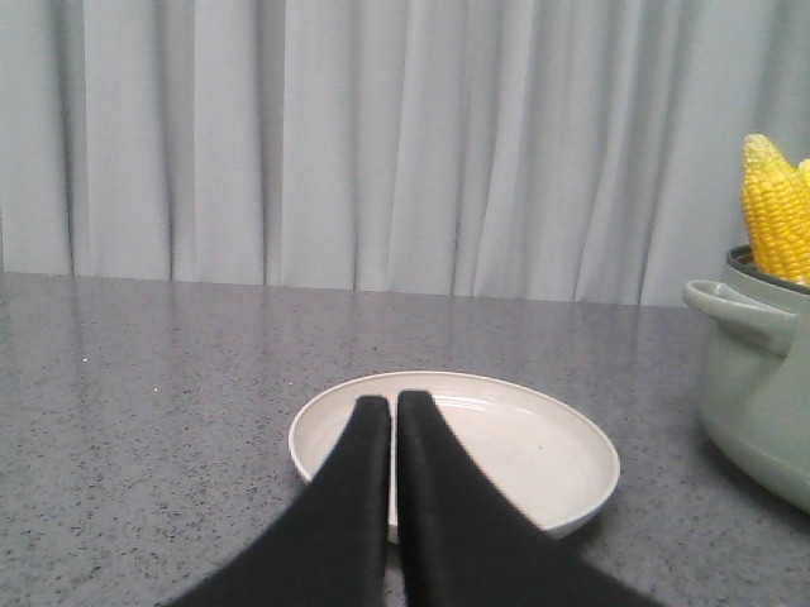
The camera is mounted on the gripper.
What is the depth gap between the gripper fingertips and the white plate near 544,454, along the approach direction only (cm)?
23.3
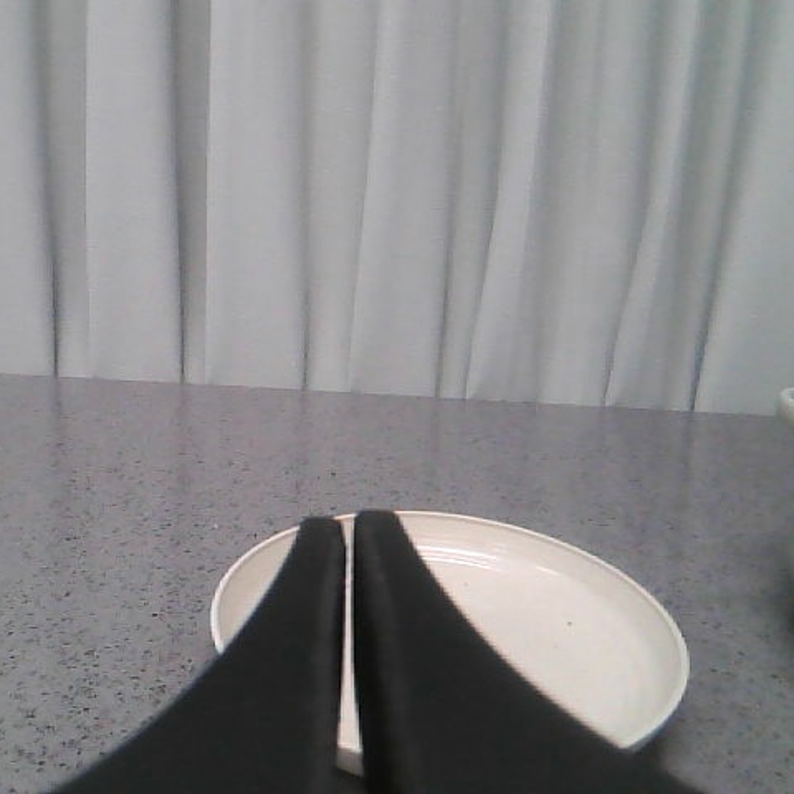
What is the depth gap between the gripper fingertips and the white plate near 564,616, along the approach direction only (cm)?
21.3
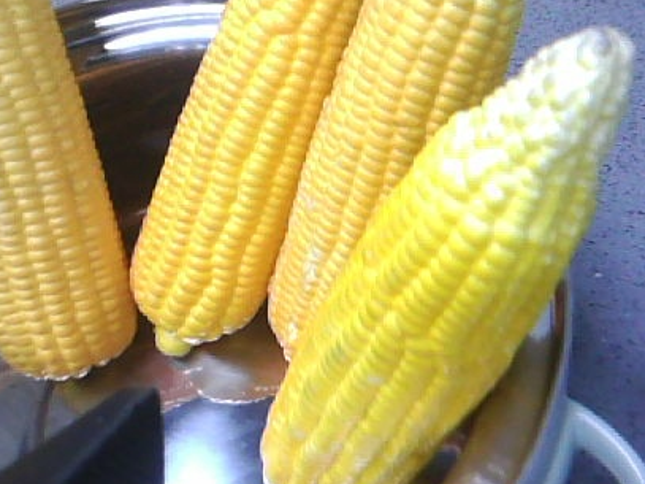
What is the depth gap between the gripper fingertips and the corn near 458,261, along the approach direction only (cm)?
4.5
